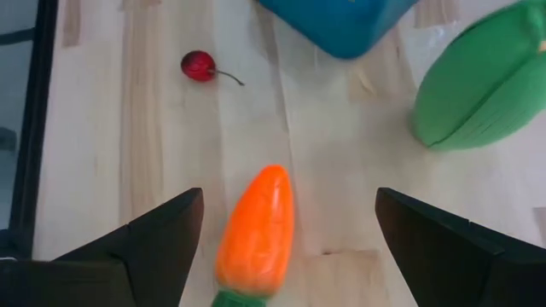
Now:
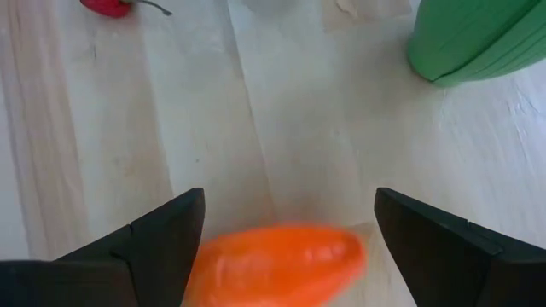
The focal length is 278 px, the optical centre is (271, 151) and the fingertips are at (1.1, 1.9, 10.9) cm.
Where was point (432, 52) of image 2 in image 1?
[426, 126]
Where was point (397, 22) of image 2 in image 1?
[404, 100]
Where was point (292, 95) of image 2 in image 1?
[322, 146]
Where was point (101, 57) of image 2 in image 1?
[188, 107]
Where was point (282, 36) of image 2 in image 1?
[319, 104]
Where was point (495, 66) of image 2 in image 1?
[468, 140]
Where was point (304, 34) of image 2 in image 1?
[335, 103]
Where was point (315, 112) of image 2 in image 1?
[338, 160]
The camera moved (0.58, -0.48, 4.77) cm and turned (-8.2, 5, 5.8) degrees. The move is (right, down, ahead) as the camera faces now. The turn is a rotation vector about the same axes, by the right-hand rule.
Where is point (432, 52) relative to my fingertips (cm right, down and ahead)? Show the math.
In image 1: (426, 126)
Lens distortion: small
With the camera's turn undone = (426, 126) rotated by (8.2, -5, -5.8) degrees = (394, 73)
Disparity in x = 394 - 432 = -38 px
Pixels from centre = 394 - 271 = 123 px
Depth = (focal length · move right - pixels from centre · move ahead) / disparity = (278 · 0.58 - 123 · 4.77) / (-38) = (161.24 - 586.71) / (-38) = -425.47 / (-38) = 11.2 cm
Right of the camera ≈ 6.6 cm
Down from the camera ≈ -4.1 cm
From the fingertips = (right, down, depth) - fingertips = (6.6, -4.1, 11.2) - (1.1, 1.9, 10.9) = (5.5, -6.0, 0.3) cm
Between the fingers? no
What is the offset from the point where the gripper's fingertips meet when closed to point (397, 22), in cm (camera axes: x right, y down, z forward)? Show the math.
In image 1: (404, 100)
Lens distortion: small
With the camera's turn undone = (404, 100) rotated by (8.2, -5, -5.8) degrees = (372, 48)
Disparity in y = 48 - 22 = 26 px
Pixels from centre = 48 - 151 = -103 px
Depth = (focal length · move down - pixels from centre · move ahead) / disparity = (278 · (-0.48) - (-103) · 4.77) / 26 = (-133.44 - (-491.31)) / 26 = 357.87 / 26 = 13.8 cm
Right of the camera ≈ 6.4 cm
Down from the camera ≈ -6.5 cm
From the fingertips = (right, down, depth) - fingertips = (6.4, -6.5, 13.8) - (1.1, 1.9, 10.9) = (5.3, -8.4, 2.9) cm
Between the fingers? no
